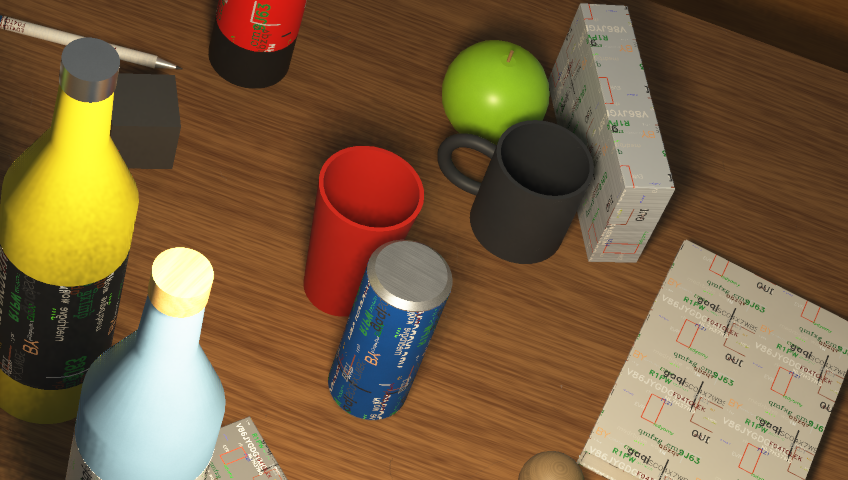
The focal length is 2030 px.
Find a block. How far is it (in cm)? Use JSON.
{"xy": [146, 120], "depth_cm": 136.1}
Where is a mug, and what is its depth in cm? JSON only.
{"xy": [513, 207], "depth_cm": 137.7}
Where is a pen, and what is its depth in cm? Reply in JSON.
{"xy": [68, 37], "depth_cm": 143.8}
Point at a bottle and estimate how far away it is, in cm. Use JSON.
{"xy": [64, 243], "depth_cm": 111.2}
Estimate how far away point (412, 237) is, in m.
1.412
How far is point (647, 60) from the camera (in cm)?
156.9
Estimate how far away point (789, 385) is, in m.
1.389
